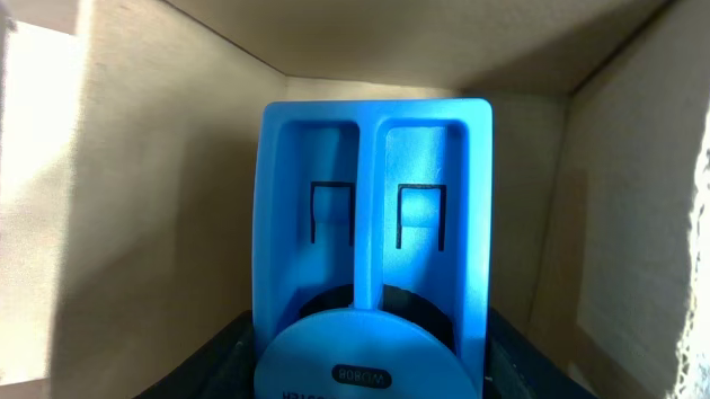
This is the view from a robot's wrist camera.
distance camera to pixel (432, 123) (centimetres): 7.8
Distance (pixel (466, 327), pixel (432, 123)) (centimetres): 4.2
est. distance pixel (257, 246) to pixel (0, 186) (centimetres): 18.8
